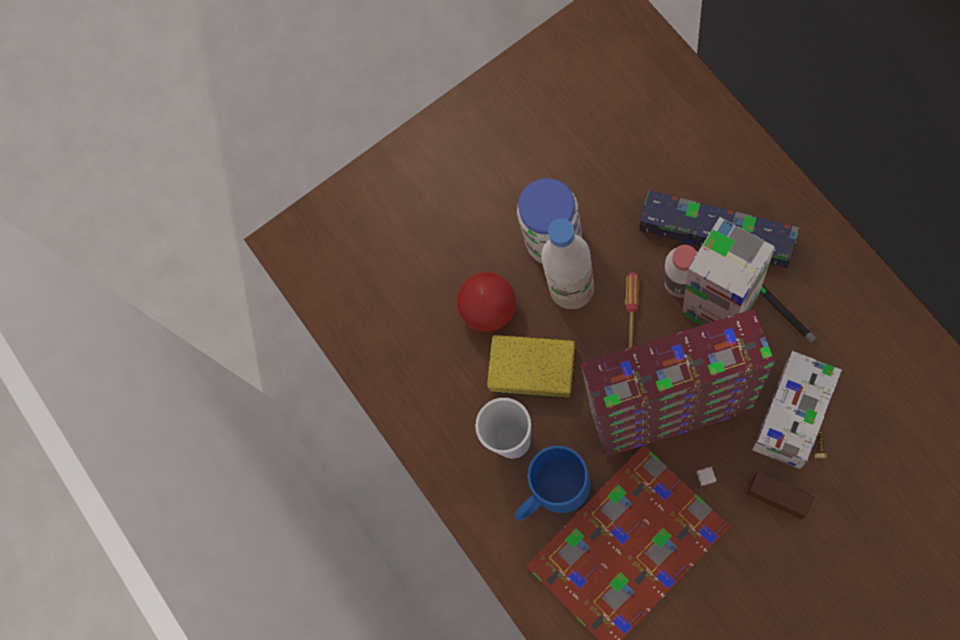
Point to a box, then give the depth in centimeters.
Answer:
[702,218], 156.6 centimeters

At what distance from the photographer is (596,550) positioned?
1501 millimetres

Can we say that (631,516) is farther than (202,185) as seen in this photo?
No

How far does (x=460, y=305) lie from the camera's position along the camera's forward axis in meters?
1.559

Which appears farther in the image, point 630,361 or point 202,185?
point 202,185

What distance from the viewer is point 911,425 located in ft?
4.924

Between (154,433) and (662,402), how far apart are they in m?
0.553

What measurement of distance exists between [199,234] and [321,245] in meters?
0.829

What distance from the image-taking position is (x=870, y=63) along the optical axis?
1651 millimetres

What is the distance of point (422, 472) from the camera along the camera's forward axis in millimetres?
1565

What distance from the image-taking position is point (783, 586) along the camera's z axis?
1470mm

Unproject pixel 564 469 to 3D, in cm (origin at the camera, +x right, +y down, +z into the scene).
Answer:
(10.9, 19.2, 153.8)

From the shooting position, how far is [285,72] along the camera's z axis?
249.0cm

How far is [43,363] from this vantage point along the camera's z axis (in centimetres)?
110.0

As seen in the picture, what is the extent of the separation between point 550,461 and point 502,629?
2.306 ft

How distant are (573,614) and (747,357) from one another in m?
0.428

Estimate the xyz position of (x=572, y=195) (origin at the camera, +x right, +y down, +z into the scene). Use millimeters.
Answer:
(116, -156, 1493)

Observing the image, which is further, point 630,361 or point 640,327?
point 640,327
